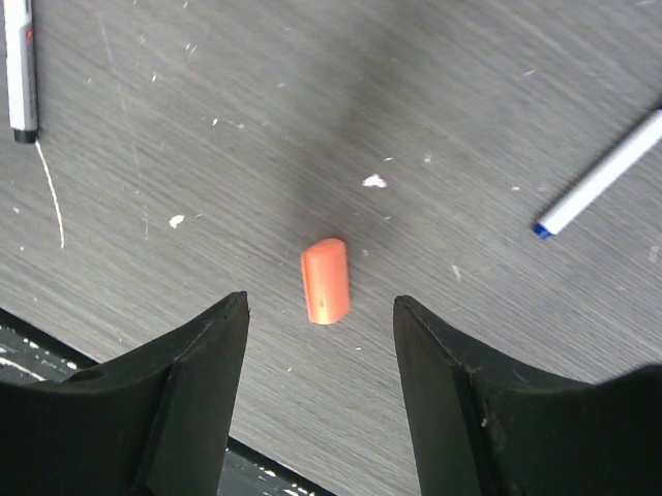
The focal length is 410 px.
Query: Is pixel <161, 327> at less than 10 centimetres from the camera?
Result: nope
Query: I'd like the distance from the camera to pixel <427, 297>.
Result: 21.9 centimetres
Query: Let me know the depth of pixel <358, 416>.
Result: 25.2 centimetres
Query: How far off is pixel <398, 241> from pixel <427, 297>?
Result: 3.6 centimetres
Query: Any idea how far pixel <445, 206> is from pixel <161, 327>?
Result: 17.6 centimetres
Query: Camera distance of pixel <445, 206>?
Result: 20.1 centimetres
